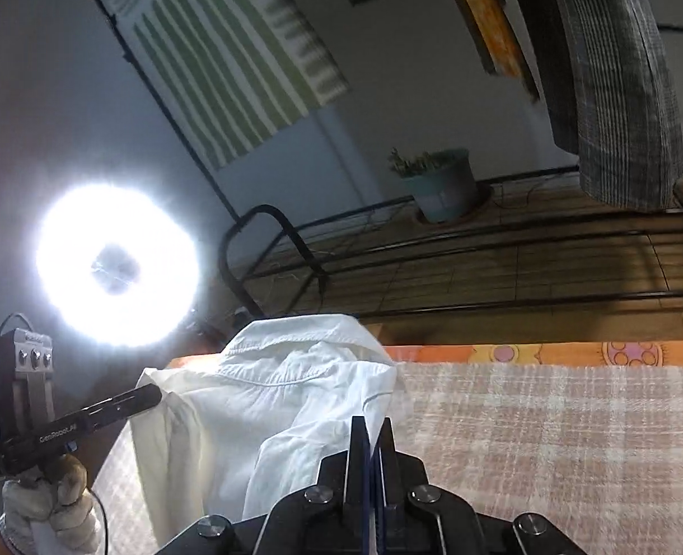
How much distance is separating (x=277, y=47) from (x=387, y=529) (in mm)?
755

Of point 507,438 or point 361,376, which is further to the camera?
point 507,438

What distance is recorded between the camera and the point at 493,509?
0.15 m

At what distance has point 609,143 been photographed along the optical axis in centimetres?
28.5

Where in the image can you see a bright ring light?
[116, 264]

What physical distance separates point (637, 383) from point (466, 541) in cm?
19.9

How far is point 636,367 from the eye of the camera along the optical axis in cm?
16.4

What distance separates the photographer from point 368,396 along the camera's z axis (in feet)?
0.42

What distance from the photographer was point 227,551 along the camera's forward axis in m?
0.05

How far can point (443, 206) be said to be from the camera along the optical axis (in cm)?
64.1

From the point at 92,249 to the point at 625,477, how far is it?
0.67m

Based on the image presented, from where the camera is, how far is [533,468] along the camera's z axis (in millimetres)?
161

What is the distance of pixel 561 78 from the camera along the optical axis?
36.0 cm

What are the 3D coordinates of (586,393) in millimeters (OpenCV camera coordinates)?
(161, 70, 174)

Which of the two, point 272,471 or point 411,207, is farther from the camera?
point 411,207

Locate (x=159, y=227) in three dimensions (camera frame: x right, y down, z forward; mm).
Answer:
(-276, -86, 469)

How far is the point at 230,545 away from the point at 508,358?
0.805ft

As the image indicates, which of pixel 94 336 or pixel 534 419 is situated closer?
pixel 534 419
